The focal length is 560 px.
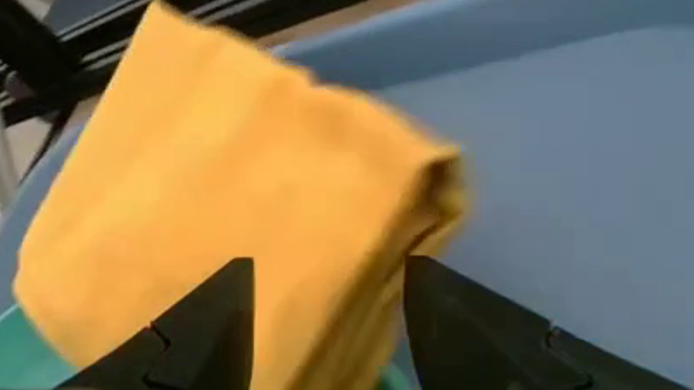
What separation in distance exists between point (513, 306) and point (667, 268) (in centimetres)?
7.6

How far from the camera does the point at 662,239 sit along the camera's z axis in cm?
14.6

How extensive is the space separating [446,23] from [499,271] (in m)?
0.092

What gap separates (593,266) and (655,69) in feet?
0.212

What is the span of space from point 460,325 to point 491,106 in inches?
4.89

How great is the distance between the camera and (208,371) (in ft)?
0.208

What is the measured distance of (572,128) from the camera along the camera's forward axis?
17.4 cm

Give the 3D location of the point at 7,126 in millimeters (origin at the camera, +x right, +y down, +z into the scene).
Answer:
(-242, -49, 369)

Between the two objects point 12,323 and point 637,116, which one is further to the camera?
point 12,323

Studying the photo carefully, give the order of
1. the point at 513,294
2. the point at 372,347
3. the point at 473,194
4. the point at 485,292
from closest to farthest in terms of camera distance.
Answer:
the point at 485,292
the point at 372,347
the point at 513,294
the point at 473,194

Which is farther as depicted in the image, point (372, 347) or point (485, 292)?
point (372, 347)

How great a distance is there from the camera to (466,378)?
0.266 ft

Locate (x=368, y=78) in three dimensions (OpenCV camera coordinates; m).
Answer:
(0.008, -0.046, 0.222)

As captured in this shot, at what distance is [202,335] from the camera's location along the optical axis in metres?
0.069

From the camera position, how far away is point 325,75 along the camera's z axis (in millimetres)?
228

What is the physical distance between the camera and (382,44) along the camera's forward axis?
8.39 inches

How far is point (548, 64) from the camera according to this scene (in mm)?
191

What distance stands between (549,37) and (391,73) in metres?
0.056

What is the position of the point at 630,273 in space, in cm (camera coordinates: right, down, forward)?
(6.8, 1.9, 14.4)

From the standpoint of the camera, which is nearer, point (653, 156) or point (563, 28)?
point (653, 156)

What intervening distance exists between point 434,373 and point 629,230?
0.273 ft

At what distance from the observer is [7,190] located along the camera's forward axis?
12.44 inches

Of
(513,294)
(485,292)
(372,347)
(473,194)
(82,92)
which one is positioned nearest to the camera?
(485,292)
